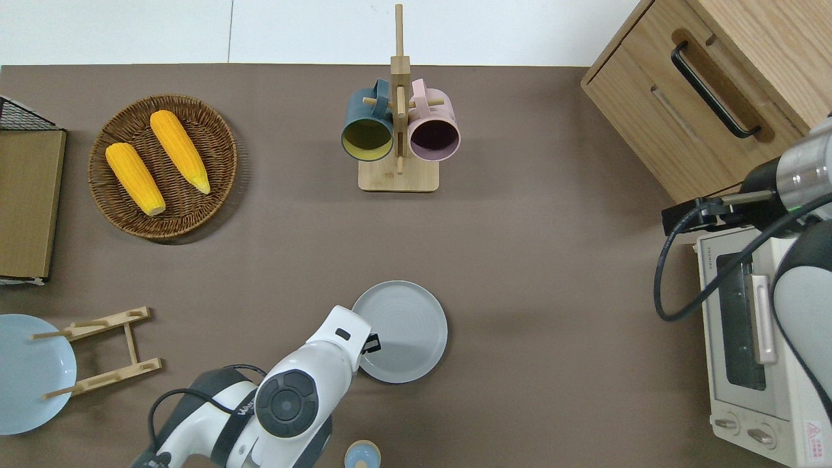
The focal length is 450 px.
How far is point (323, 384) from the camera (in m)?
0.506
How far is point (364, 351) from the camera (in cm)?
73.1
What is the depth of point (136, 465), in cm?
45.8
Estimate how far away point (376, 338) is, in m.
0.751
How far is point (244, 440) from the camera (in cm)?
51.9
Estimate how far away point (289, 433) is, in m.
0.482
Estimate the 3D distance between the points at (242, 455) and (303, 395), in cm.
11.4
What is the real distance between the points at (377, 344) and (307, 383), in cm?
26.3
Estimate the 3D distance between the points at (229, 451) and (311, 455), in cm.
9.4
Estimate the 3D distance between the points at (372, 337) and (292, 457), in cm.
26.1
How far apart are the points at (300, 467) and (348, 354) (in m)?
0.151
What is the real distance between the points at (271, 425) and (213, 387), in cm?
10.9
